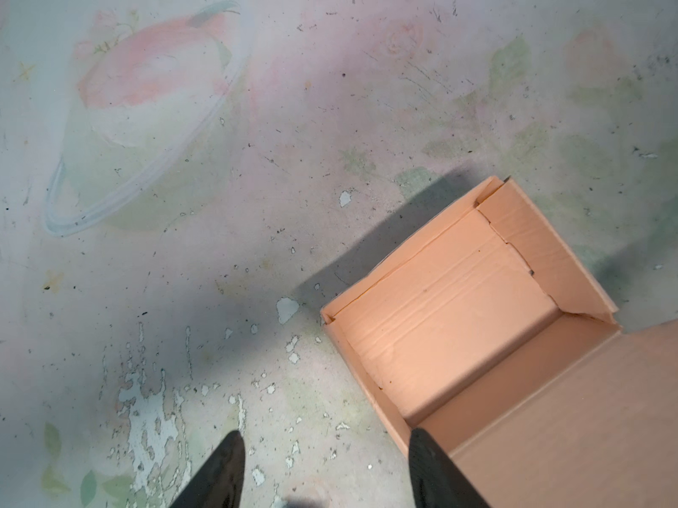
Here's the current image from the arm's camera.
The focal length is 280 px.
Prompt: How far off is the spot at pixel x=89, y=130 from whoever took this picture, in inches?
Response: around 11.3 inches

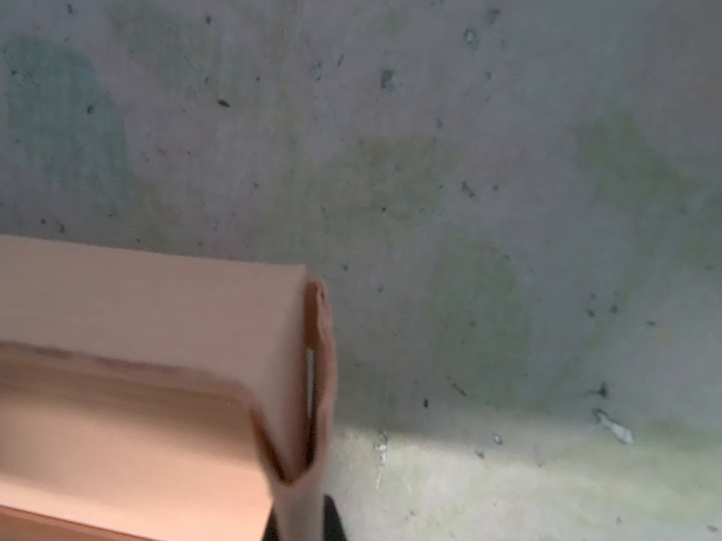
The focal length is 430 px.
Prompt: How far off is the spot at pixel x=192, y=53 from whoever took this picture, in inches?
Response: around 4.2 inches

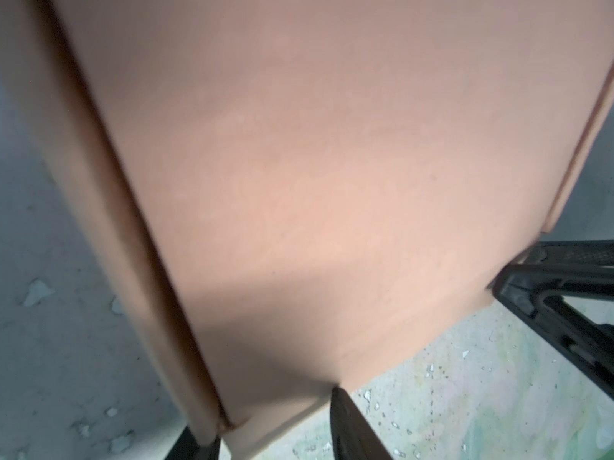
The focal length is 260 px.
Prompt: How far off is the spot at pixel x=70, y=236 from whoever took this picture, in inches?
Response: around 2.9 inches

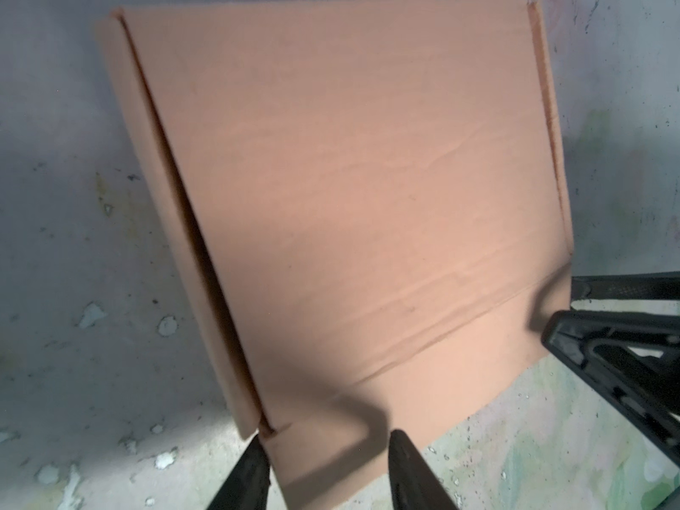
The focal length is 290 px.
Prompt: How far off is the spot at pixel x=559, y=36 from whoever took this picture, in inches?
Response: around 8.0 inches

